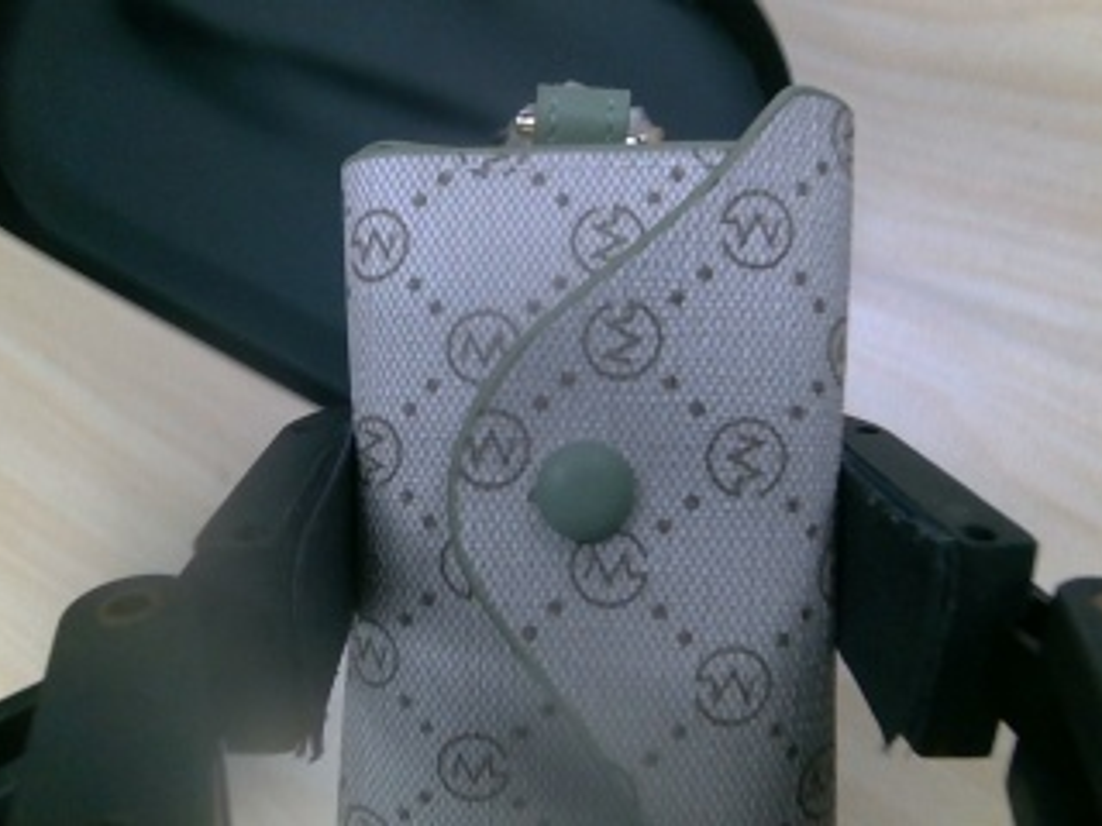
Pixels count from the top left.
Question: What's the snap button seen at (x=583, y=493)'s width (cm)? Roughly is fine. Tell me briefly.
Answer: Somewhere near 1 cm.

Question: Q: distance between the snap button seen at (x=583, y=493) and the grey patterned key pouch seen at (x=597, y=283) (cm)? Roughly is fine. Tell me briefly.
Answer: About 2 cm apart.

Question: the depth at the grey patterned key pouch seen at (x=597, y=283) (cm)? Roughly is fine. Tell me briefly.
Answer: 8 cm or so.

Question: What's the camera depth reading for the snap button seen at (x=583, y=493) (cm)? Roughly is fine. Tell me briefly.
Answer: Roughly 8 cm.

